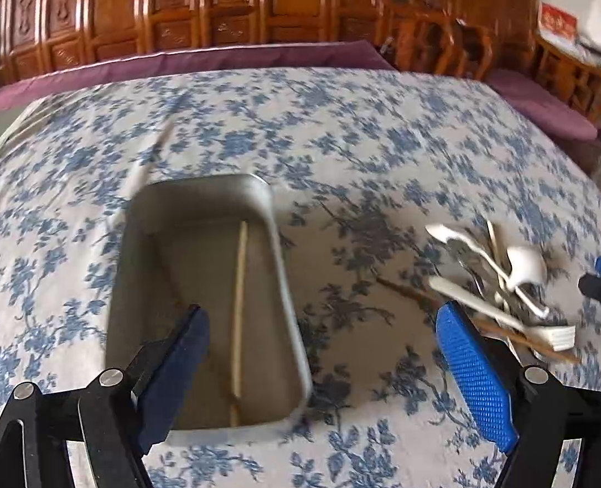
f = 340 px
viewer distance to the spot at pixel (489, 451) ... 0.19 m
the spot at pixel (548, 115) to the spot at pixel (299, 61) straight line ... 0.84 m
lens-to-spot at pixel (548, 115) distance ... 0.83 m
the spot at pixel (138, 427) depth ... 0.07 m
